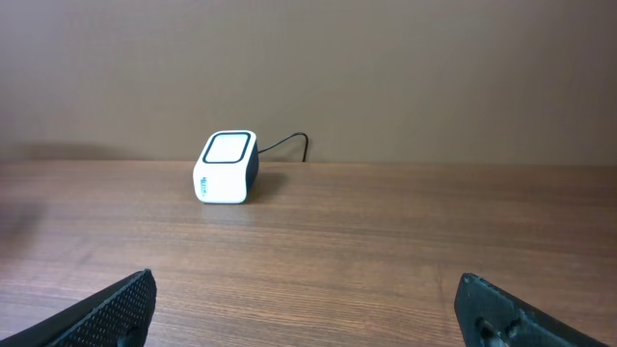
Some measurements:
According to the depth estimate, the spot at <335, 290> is 332 millimetres from the camera.
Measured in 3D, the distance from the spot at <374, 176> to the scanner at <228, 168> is 255 millimetres.
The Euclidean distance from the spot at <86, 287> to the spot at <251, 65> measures 426 millimetres.
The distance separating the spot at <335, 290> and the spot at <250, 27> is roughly 456 millimetres.
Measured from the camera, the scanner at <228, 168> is 488 millimetres away.
